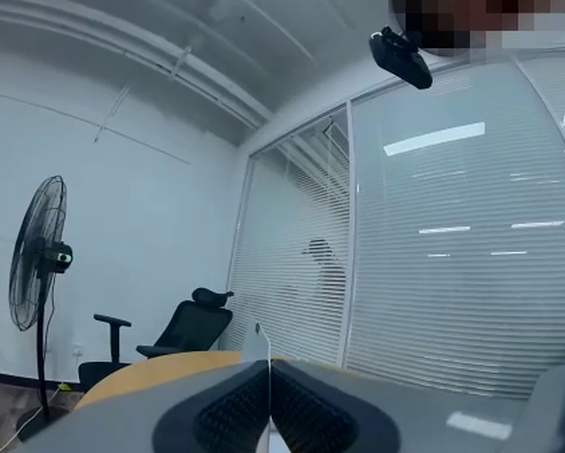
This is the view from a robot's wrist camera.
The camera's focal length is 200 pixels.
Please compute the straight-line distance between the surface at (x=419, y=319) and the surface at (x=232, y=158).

2.18 m

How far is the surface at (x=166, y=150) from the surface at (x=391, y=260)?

1.94 m

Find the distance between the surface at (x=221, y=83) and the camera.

1.62 m

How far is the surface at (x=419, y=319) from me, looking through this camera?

0.68 m

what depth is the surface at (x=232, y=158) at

2.18 m

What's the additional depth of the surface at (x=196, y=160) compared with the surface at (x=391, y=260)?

1.01 m

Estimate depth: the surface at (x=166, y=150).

1.66 m

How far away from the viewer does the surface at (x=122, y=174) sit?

1.35 m

